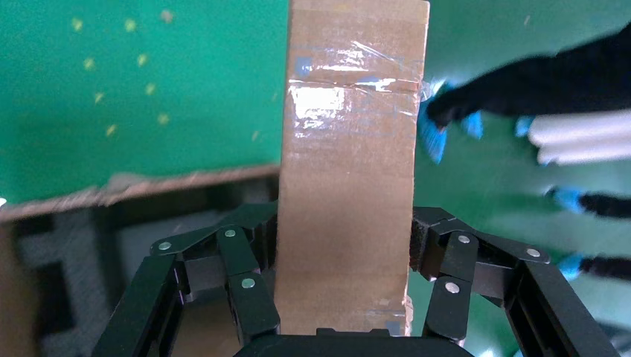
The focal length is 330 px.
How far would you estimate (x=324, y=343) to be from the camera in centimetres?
7.0

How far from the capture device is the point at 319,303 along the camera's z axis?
0.405ft

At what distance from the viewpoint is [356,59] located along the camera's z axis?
118 mm

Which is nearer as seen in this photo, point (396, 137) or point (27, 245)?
point (396, 137)

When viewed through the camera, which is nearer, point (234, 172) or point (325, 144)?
point (325, 144)

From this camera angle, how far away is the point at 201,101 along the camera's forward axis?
0.57 metres

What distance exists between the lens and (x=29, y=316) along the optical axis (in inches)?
19.53

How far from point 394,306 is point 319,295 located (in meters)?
0.03

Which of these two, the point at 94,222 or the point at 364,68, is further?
the point at 94,222

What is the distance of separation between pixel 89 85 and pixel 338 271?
0.58 m

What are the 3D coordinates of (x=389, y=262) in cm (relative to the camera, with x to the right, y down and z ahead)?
(2.7, 3.1, 12.4)

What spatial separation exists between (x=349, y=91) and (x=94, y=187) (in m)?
0.55

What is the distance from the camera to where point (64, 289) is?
0.52 m

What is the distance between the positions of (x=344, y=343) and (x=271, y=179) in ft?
1.80

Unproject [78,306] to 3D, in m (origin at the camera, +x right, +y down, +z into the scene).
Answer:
(-0.390, 0.203, 0.523)

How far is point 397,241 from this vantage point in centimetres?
12.4

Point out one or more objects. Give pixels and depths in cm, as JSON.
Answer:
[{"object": "taped box", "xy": [350, 185], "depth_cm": 12.1}]

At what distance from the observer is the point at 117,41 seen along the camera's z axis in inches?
20.81
